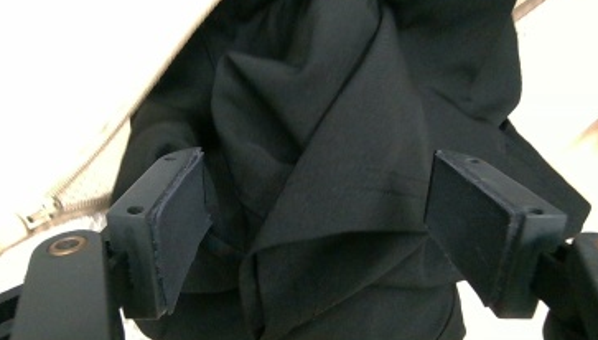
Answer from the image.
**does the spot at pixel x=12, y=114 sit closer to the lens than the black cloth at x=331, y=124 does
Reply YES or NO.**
NO

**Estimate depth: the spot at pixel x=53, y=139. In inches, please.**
Roughly 6.9 inches

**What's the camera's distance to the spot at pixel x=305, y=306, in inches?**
Roughly 4.8 inches

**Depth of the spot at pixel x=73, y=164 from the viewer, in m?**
Roughly 0.169 meters

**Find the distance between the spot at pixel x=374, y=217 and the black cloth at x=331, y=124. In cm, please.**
Roughly 3.6 centimeters

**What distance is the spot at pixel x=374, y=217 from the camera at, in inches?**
Roughly 4.7 inches

